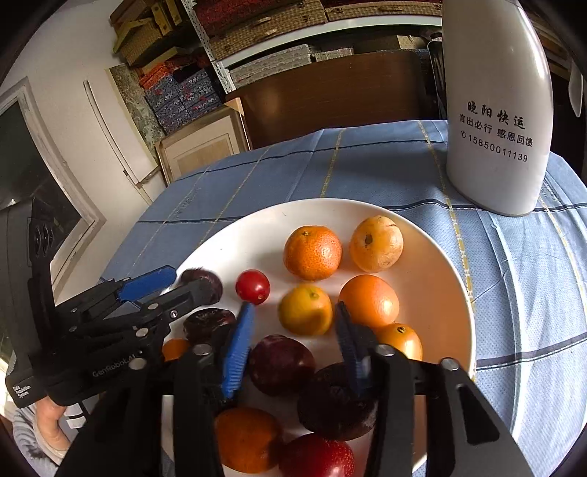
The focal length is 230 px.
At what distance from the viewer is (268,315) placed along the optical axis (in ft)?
0.592

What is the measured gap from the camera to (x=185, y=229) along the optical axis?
0.340 meters

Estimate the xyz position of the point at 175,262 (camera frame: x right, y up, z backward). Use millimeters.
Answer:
(-169, -18, -288)

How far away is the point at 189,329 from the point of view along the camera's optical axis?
148mm

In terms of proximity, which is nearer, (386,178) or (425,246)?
(425,246)

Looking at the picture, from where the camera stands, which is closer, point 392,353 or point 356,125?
point 392,353

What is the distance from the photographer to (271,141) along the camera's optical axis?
99.7cm

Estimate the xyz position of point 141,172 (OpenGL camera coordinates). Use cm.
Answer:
(-94.4, 47.8, -109.3)

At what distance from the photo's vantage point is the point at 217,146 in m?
1.015

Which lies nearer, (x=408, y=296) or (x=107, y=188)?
(x=408, y=296)

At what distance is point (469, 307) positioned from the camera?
101 millimetres

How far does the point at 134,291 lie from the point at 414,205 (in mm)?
283

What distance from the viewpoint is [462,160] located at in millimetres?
183

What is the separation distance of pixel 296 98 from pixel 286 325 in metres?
0.989

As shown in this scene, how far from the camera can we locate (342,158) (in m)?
0.324

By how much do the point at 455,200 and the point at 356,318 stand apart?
18.7 centimetres

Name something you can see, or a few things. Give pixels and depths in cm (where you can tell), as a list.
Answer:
- white plate [440,257]: 13.3 cm
- white thermos jug [495,110]
- dark purple fruit [281,364]: 11.0 cm
- small red tomato [252,287]: 17.4 cm
- yellow-orange fruit [305,310]: 13.5 cm

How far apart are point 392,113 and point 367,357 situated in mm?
993
